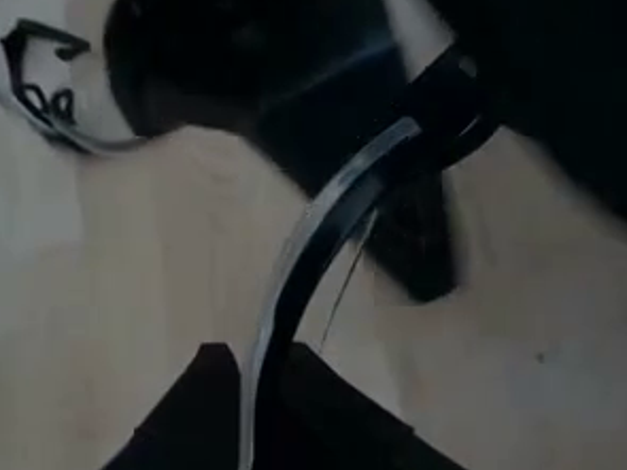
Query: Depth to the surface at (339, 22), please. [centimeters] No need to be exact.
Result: 16 cm.
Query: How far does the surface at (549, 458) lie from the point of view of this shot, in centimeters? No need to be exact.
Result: 21 cm.
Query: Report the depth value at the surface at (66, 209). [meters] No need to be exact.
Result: 0.32 m.
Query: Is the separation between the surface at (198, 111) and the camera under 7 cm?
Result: Nope.
